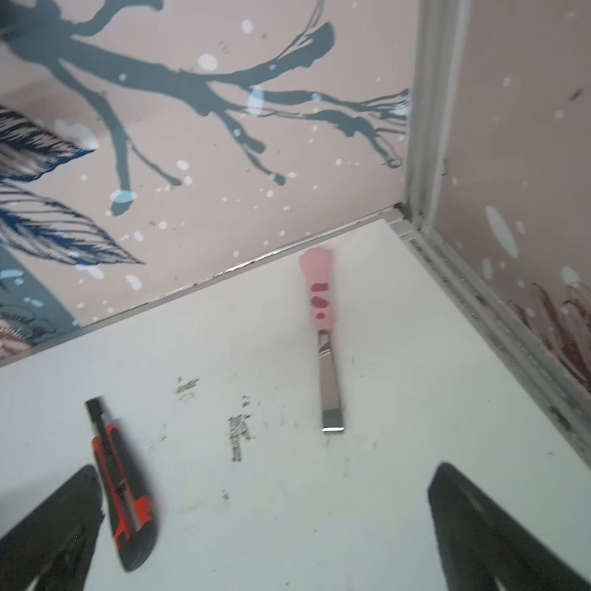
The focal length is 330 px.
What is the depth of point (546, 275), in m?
0.346
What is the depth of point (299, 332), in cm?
41.9
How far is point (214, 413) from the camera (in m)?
0.381
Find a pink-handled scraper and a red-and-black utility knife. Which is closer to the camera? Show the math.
Pink-handled scraper: pixel (316, 259), depth: about 45.8 cm
Red-and-black utility knife: pixel (132, 522), depth: about 31.8 cm
Depths: 31.8 < 45.8
Closer to the camera: red-and-black utility knife
